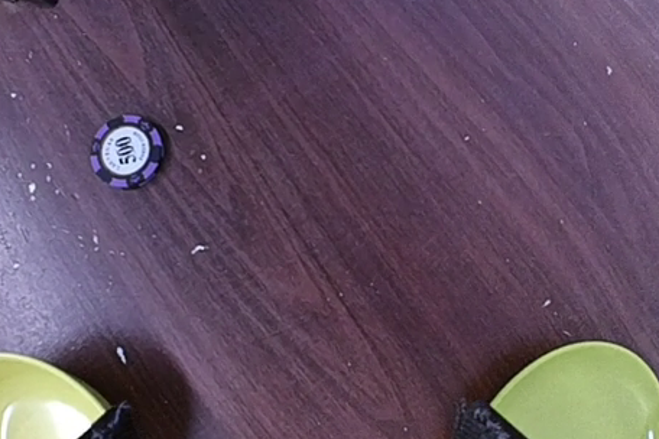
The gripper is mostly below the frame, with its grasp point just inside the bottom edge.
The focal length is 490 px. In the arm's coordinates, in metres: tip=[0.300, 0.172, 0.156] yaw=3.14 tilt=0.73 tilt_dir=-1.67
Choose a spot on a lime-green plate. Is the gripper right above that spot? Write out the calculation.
Lime-green plate: pixel (588, 402)
Going straight down, the gripper lands at: (275, 371)
Offset right in the picture ~ 0.180 m
Offset up in the picture ~ -0.038 m
Picture right, in the arm's axes = (cos(yaw), sin(yaw)) = (cos(3.14), sin(3.14)) = (-1.000, 0.002)
Picture up, in the arm's axes = (-sin(yaw), cos(yaw)) = (-0.002, -1.000)
Move = offset right * picture right + offset up * picture up = 0.180 * (-1.000, 0.002) + (-0.038) * (-0.002, -1.000) = (-0.180, 0.038) m
Target = tip + move = (0.300, 0.172) + (-0.180, 0.038) = (0.120, 0.210) m
Length of the move = sqrt((-0.180)**2 + 0.038**2) = 0.184 m
Lined up (within 0.02 m)? 0.184 >= 0.02, so no
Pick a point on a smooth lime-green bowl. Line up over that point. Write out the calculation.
Smooth lime-green bowl: pixel (3, 413)
Going straight down, the gripper lands at: (275, 371)
Offset right in the picture ~ -0.143 m
Offset up in the picture ~ -0.031 m
Picture right, in the arm's axes = (cos(yaw), sin(yaw)) = (cos(3.14), sin(3.14)) = (-1.000, 0.002)
Picture up, in the arm's axes = (-sin(yaw), cos(yaw)) = (-0.002, -1.000)
Move = offset right * picture right + offset up * picture up = -0.143 * (-1.000, 0.002) + (-0.031) * (-0.002, -1.000) = (0.143, 0.031) m
Target = tip + move = (0.300, 0.172) + (0.143, 0.031) = (0.443, 0.203) m
Length of the move = sqrt(0.143**2 + 0.031**2) = 0.146 m
Lined up to begin with (within 0.02 m)? 0.146 >= 0.02, so no
